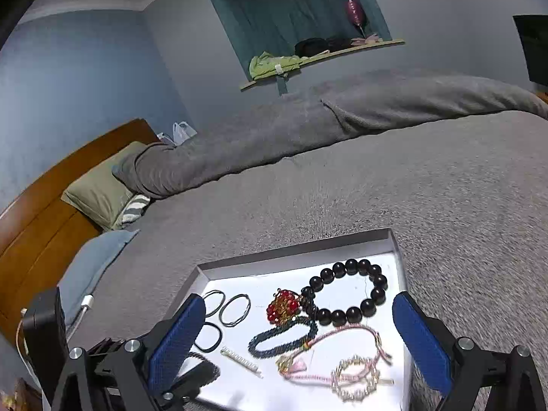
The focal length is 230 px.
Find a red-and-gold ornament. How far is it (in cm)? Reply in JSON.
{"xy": [285, 305], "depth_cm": 23.7}
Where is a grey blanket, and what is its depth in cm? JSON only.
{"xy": [334, 112], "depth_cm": 61.1}
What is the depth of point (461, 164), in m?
0.323
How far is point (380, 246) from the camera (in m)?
0.245
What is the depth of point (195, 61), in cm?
174.0
